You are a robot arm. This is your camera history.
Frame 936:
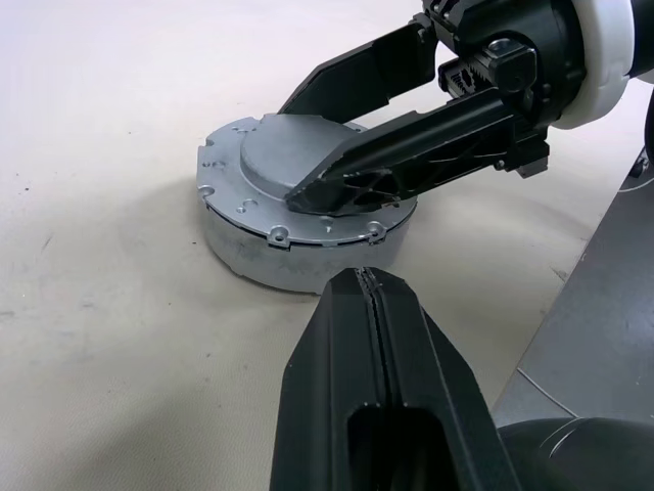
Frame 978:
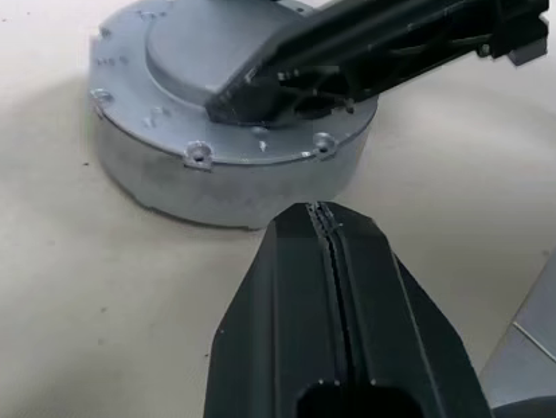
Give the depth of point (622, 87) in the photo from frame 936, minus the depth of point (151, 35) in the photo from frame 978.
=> -3.5 centimetres
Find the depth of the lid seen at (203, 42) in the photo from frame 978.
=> 15.8 centimetres
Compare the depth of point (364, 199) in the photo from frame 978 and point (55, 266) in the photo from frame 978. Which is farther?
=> point (364, 199) in the photo from frame 978
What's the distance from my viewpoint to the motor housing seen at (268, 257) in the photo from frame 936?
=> 14.2 centimetres
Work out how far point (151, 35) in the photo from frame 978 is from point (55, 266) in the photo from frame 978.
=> 7.4 centimetres
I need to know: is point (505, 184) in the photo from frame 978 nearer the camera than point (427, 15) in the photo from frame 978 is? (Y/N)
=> N
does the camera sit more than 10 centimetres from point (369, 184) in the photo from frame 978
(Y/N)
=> Y
